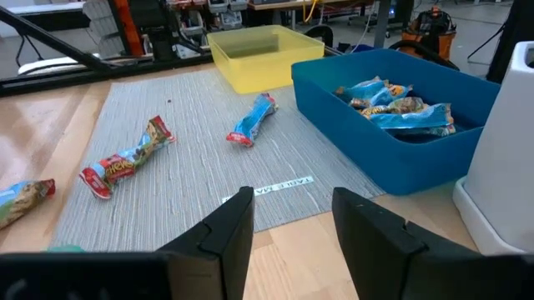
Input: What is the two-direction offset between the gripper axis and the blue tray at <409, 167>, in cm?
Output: 11.4cm right, then 4.1cm down.
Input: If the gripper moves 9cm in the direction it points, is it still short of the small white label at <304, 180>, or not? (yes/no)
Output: Yes.
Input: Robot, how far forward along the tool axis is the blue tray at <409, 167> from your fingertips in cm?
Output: Approx. 12.4cm.
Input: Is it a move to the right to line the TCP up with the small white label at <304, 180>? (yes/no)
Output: Yes.
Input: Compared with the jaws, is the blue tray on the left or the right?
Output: Right.
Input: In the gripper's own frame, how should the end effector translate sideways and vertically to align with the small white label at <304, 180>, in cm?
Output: 2.9cm right, then 7.6cm down.
